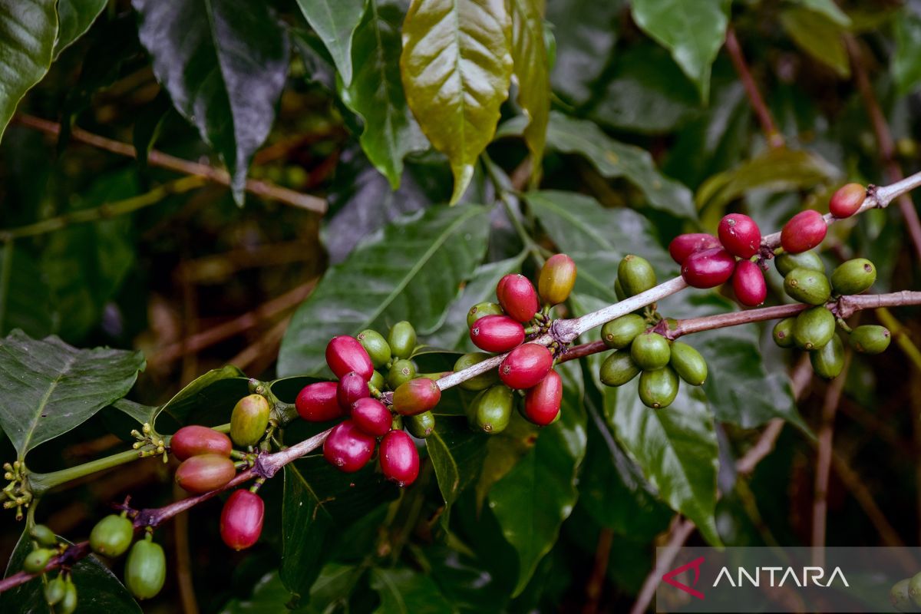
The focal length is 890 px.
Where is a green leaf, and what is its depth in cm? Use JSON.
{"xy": [543, 483], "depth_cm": 28.6}
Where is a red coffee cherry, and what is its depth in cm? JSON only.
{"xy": [242, 519], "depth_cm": 20.2}
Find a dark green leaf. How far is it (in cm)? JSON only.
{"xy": [388, 284], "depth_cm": 29.6}
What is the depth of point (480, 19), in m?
0.26
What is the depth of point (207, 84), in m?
0.28
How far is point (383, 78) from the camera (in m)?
0.28
